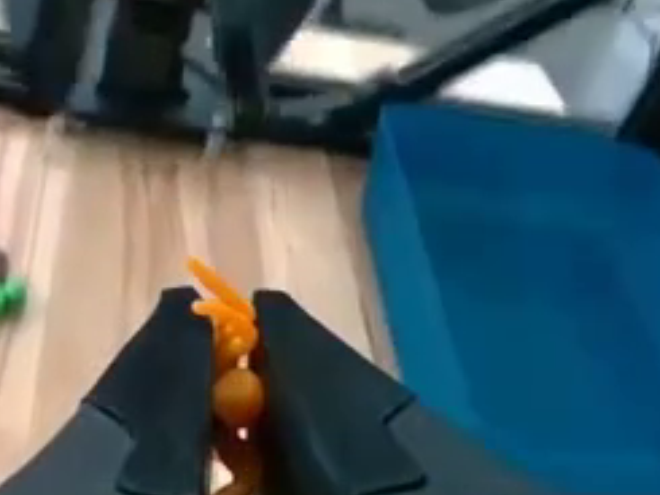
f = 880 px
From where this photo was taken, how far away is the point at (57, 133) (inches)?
22.0
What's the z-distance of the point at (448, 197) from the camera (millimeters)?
610
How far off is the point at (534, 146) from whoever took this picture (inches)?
23.7
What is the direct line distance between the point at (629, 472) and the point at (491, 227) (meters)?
0.241
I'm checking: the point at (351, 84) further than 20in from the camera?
yes
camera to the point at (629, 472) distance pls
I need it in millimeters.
402
